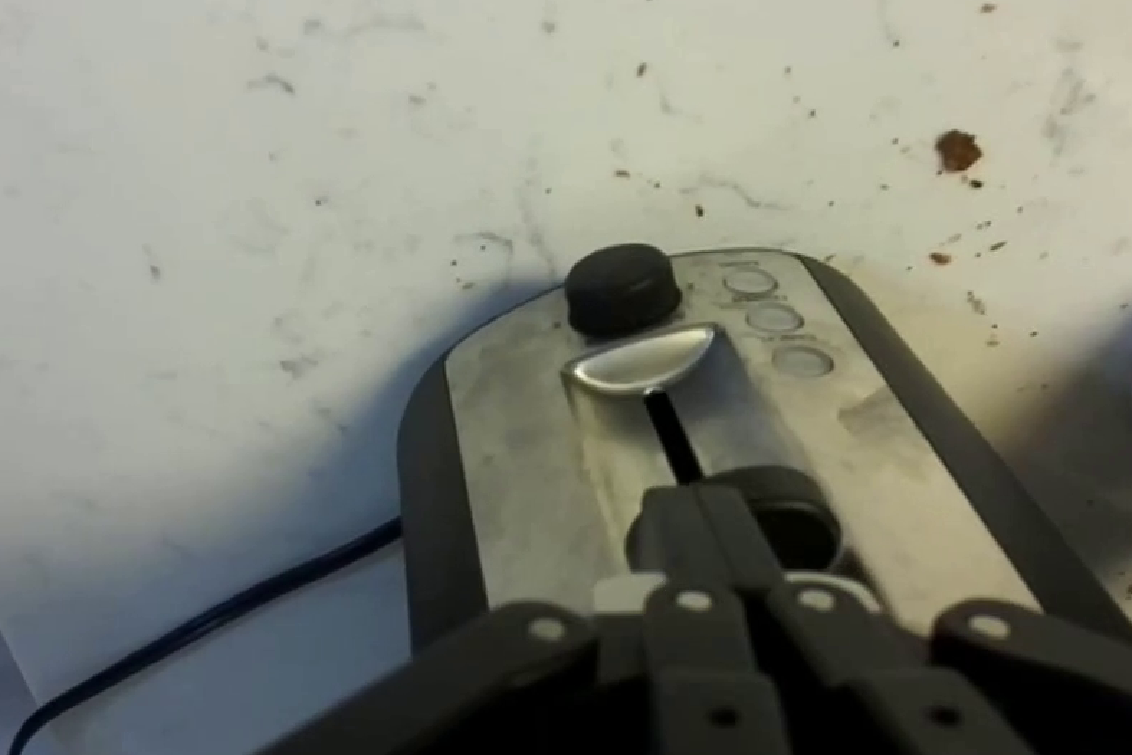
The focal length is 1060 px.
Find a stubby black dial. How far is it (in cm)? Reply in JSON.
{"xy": [622, 288], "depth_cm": 25.9}
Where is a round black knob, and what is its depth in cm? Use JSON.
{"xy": [810, 516], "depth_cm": 18.6}
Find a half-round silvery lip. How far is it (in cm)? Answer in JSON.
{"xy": [645, 360], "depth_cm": 25.8}
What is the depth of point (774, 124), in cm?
29.1
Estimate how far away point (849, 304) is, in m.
0.271
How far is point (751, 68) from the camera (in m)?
0.282
